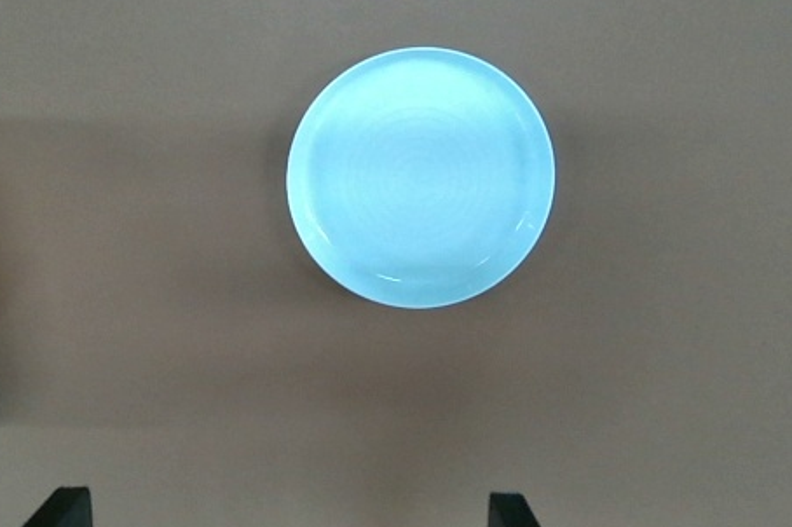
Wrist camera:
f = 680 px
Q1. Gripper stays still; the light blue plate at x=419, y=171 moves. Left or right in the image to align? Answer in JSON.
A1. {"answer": "left"}

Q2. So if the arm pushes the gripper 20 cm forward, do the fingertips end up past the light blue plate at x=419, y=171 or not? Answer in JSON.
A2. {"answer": false}

